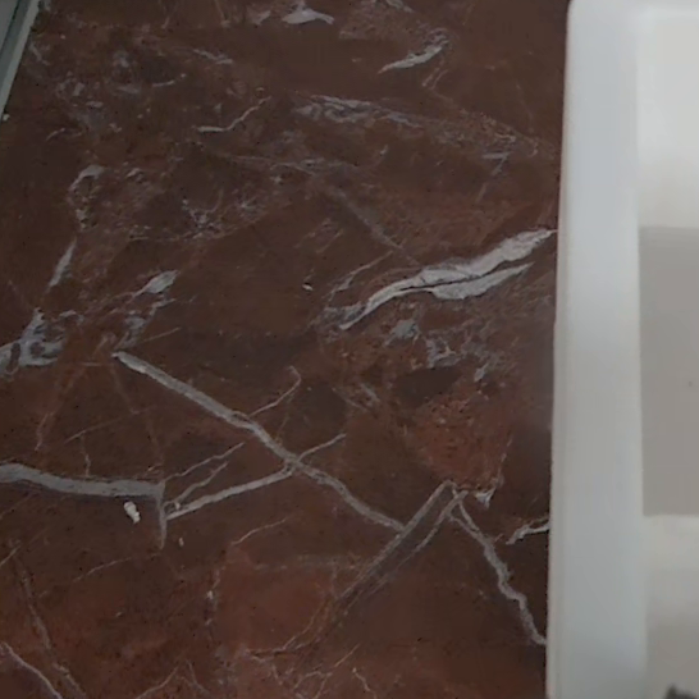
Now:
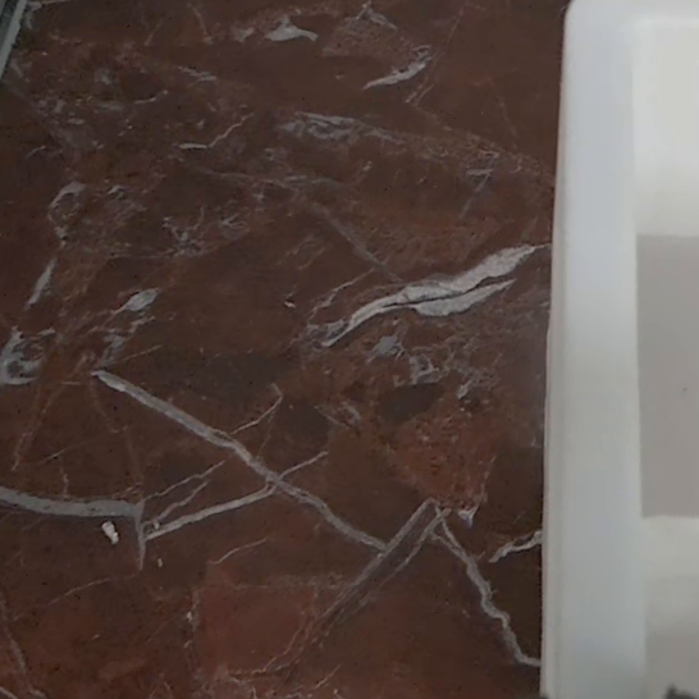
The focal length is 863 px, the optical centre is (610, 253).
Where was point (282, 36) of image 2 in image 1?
[298, 19]
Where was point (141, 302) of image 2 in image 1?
[161, 285]
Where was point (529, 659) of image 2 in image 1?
[543, 643]
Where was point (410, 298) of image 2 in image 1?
[427, 282]
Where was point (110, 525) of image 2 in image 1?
[132, 505]
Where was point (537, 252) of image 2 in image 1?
[550, 238]
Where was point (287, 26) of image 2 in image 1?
[303, 9]
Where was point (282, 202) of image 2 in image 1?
[299, 186]
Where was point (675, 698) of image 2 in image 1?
on the gripper
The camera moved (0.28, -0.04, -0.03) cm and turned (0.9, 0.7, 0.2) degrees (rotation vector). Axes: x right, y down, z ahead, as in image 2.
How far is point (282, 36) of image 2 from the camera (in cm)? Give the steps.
In image 1: (298, 19)
Lens distortion: small, but non-square pixels can throw off triangulation
Depth by eye ≈ 43.0 cm
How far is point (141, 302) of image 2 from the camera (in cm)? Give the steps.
In image 1: (161, 285)
Lens distortion: small
With the camera's turn undone = (161, 285) rotated by (-0.9, -0.7, -0.2) degrees = (147, 300)
Shift in x = 147 − 141 = 6 px, too small to triangulate
Depth by eye ≈ 37.3 cm
